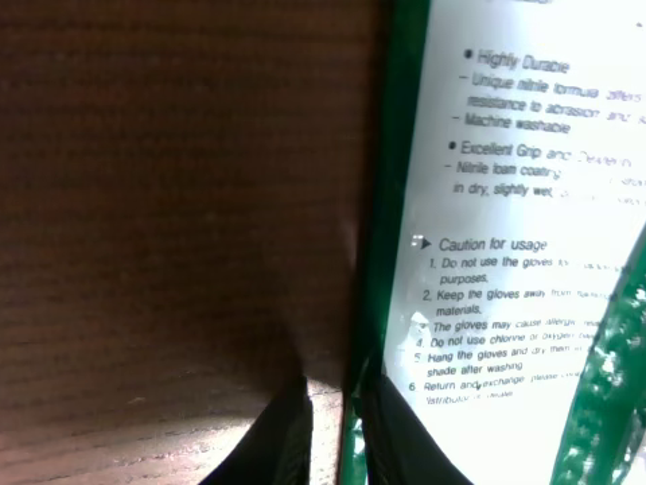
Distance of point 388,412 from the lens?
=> about 7.4 cm
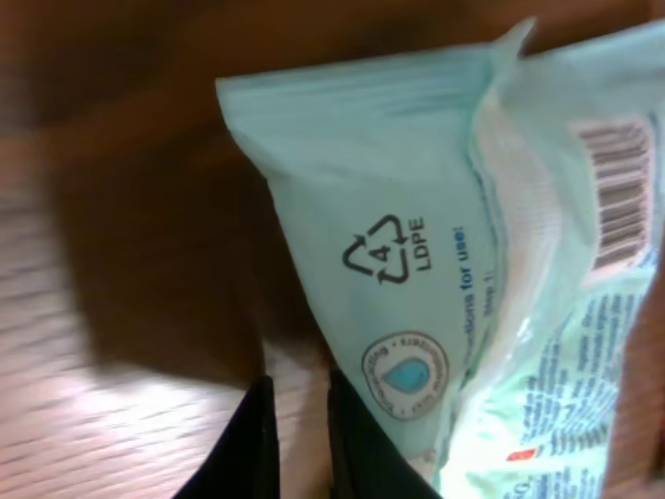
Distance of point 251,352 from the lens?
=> about 9.7 cm
